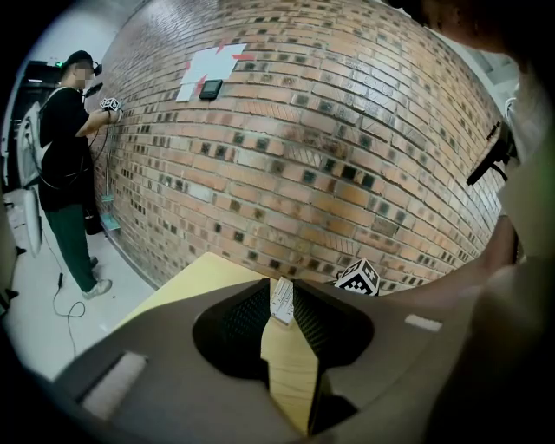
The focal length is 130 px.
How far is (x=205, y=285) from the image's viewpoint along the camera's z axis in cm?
39.2

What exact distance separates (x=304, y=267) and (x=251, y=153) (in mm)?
476

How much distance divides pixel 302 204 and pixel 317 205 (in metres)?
0.053

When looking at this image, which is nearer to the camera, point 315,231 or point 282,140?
point 282,140

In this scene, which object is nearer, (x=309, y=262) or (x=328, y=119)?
(x=328, y=119)

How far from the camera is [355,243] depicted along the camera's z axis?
1.458 ft

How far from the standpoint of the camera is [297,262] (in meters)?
0.503

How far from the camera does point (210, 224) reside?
522 millimetres

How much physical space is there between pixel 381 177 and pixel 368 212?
13.0 centimetres

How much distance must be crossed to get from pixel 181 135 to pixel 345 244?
31.89 inches

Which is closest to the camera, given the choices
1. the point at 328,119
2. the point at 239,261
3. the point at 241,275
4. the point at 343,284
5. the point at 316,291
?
the point at 316,291

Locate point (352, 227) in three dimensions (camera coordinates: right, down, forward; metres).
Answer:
(0.264, 0.031, 0.432)

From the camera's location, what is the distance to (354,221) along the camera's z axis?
0.425m

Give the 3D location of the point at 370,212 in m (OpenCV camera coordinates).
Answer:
(0.324, -0.021, 0.406)

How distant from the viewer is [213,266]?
48.8 centimetres

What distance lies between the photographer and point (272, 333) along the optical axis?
316 mm

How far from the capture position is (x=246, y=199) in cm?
46.6

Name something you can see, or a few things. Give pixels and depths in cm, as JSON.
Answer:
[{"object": "card", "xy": [282, 300], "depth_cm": 35.4}]
